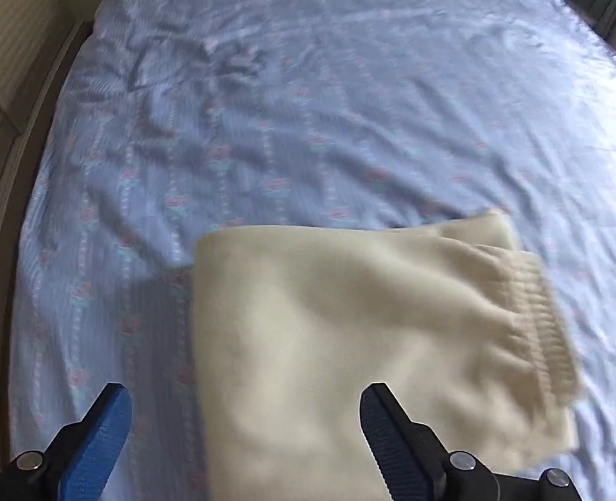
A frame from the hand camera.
Q: Roughly how much farther back than the surface at x=312, y=392 is the surface at x=478, y=74? Roughly is fine.
A: 25 centimetres
Q: The surface at x=206, y=268 is how far from the camera? Roughly is fine.
A: 31 centimetres
Q: In the actual world, the surface at x=312, y=392 is how far from the surface at x=478, y=74? Roughly is fine.
A: 57 centimetres
Q: how far apart the surface at x=206, y=268 and the surface at x=189, y=380
Roughly is fine.
A: 10 centimetres
Q: From this vantage point, how far off is the surface at x=240, y=206? Roughly is fine.
A: 37 centimetres
Q: Determine whether the surface at x=7, y=145 or the surface at x=189, y=380 is closer to the camera.
A: the surface at x=189, y=380
